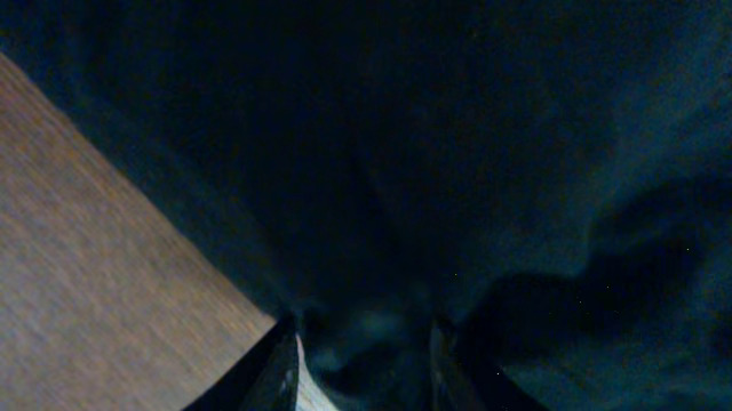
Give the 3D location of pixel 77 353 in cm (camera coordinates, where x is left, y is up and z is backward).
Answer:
(8.2, -4.2, -10.4)

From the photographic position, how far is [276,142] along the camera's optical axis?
10.0 cm

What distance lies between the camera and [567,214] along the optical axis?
0.11m

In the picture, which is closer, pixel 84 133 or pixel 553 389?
pixel 84 133

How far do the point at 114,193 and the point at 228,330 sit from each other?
0.05 meters

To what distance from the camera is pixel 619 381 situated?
0.12 meters

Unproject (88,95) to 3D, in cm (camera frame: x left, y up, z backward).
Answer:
(7.1, 2.8, -9.4)

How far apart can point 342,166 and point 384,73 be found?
0.03m

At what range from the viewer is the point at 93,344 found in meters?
0.10

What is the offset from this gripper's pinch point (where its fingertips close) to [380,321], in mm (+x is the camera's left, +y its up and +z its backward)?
(-5, 0, -13)

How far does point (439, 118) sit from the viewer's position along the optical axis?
10.5 centimetres

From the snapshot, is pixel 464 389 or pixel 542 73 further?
pixel 542 73

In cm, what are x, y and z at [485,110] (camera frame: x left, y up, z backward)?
(-3.4, 2.8, -10.6)

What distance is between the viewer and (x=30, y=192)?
9.9 cm

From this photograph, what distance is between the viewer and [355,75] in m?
0.10

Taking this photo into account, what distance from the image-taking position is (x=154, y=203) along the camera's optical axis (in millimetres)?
103

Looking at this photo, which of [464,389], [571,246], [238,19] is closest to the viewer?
[464,389]

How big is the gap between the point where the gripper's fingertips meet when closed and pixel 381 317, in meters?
0.01

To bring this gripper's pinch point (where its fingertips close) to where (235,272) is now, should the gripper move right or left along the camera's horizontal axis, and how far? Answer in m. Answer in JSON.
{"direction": "left", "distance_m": 0.037}

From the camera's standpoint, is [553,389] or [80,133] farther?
[553,389]

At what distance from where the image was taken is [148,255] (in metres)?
0.11

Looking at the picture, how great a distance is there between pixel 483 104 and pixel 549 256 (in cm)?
5.1

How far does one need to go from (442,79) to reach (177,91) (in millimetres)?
70

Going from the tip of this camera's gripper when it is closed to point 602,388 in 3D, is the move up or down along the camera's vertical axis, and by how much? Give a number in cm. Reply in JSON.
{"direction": "down", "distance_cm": 2.6}

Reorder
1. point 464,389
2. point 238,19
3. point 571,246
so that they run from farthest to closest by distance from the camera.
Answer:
point 571,246 > point 238,19 > point 464,389

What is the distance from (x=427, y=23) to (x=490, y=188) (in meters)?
0.05

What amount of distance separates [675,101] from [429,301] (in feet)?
0.31
